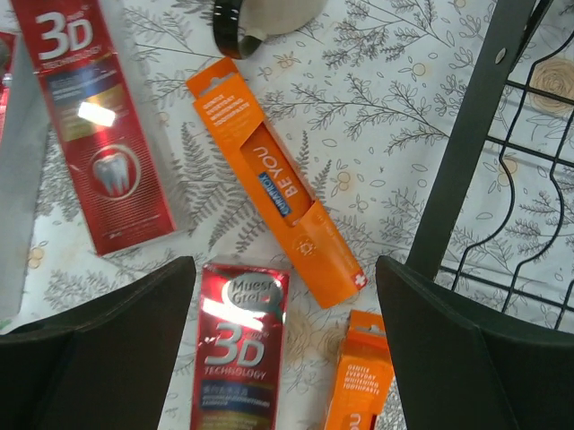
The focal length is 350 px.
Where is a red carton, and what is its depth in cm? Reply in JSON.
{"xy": [78, 42], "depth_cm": 22.1}
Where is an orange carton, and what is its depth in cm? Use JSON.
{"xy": [226, 105], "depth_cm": 22.4}
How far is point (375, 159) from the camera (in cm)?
25.4
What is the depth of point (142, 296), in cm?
9.7
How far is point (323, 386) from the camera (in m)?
0.260
